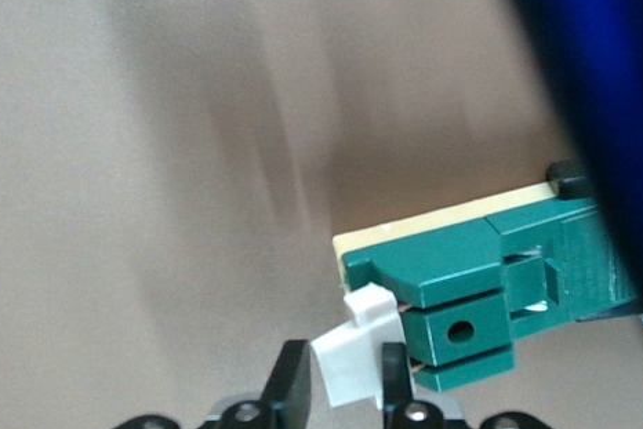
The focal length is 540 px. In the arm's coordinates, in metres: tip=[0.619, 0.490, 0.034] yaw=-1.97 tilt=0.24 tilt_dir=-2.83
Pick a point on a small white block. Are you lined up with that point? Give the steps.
Small white block: at (351, 363)
Where the gripper would land: (344, 375)
Gap right in the picture ≈ 0.001 m
Gap up in the picture ≈ 0.008 m
Picture right, in the arm's axes = (cos(yaw), sin(yaw)) = (cos(-1.97), sin(-1.97)) = (-0.389, -0.921)
Picture up, in the arm's axes = (-sin(yaw), cos(yaw)) = (0.921, -0.389)
Move = gap right × picture right + gap up × picture up = 0.001 × (-0.389, -0.921) + 0.008 × (0.921, -0.389) = (0.007, -0.004) m
New position = tip + move = (0.619, 0.490) + (0.007, -0.004) = (0.626, 0.486) m
Distance to move = √(0.007² + (-0.004)²) = 0.008 m
Lined up (within 0.02 m)? 0.008 < 0.02, so yes
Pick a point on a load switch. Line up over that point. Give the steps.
Load switch: at (487, 290)
Where the gripper would land: (344, 375)
Gap right in the picture ≈ 0.043 m
Gap up in the picture ≈ 0.026 m
Picture right, in the arm's axes = (cos(yaw), sin(yaw)) = (cos(-1.97), sin(-1.97)) = (-0.389, -0.921)
Picture up, in the arm's axes = (-sin(yaw), cos(yaw)) = (0.921, -0.389)
Move = gap right × picture right + gap up × picture up = 0.043 × (-0.389, -0.921) + 0.026 × (0.921, -0.389) = (0.007, -0.050) m
New position = tip + move = (0.619, 0.490) + (0.007, -0.050) = (0.626, 0.440) m
Distance to move = √(0.007² + (-0.050)²) = 0.050 m
Lined up to begin with (within 0.02 m)? 0.050 ≥ 0.02, so no
